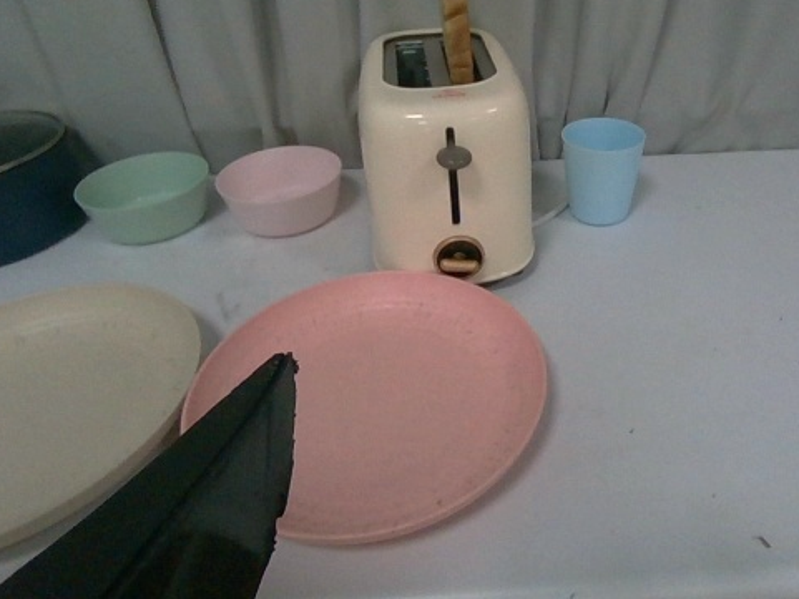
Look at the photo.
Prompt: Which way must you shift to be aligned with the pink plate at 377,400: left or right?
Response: Left.

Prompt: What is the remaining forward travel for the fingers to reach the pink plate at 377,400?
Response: 24cm.

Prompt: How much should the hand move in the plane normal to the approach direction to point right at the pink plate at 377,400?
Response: Left: 8cm; down: 26cm.

